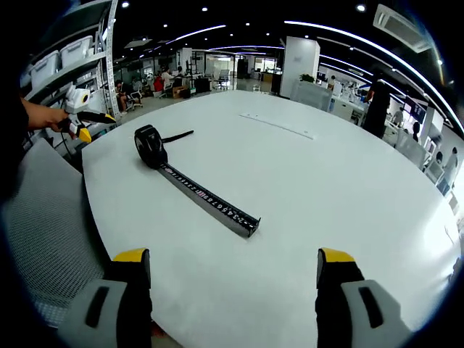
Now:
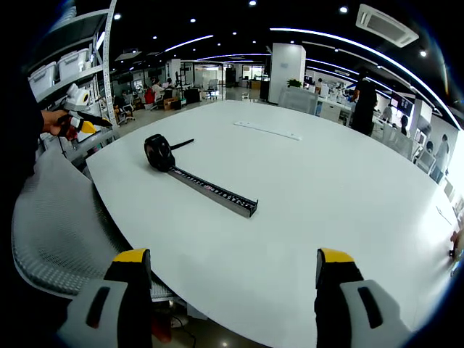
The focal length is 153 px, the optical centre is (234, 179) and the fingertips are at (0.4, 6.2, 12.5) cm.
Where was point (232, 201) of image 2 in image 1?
[227, 215]
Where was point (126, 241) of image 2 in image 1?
[104, 248]
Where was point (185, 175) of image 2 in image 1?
[176, 174]
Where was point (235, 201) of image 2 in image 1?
[230, 215]
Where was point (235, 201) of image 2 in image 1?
[231, 216]
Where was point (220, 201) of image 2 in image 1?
[212, 212]
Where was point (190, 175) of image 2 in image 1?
[182, 175]
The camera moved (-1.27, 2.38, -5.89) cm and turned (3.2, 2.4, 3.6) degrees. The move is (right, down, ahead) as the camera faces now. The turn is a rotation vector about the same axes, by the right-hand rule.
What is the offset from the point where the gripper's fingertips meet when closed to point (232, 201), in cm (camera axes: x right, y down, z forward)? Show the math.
In image 1: (227, 215)
Lens distortion: small
Corrected for the turn = (227, 215) rotated by (-3.2, -2.4, -3.6) degrees = (223, 225)
Shift in y = 225 - 201 = 24 px
Pixels from centre = 225 - 179 = 46 px
Depth = (focal length * move down - pixels from centre * move ahead) / shift = (153 * 2.38 - 46 * (-5.89)) / 24 = (364.14 - (-270.94)) / 24 = 635.08 / 24 = 26.5 cm
Right of the camera = (x - centre x) * depth / focal length = (232 - 234) * 26.5 / 153 = -0.3 cm
Down from the camera = (y - centre y) * depth / focal length = (201 - 179) * 26.5 / 153 = 3.8 cm
From the fingertips = (right, down, depth) - fingertips = (-0.3, 3.8, 26.5) - (0.4, 6.2, 12.5) = (-0.7, -2.4, 14.0) cm
Is that point where the fingertips would close? no
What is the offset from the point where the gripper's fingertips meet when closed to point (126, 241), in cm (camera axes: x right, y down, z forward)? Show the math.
In image 1: (104, 248)
Lens distortion: too large to triangulate
Depth by eye: about 20.1 cm
Right of the camera: about -18.6 cm
Down from the camera: about 10.8 cm
From the fingertips = (right, down, depth) - fingertips = (-18.6, 10.8, 20.1) - (0.4, 6.2, 12.5) = (-19.0, 4.6, 7.6) cm
Is that point where the fingertips would close? no
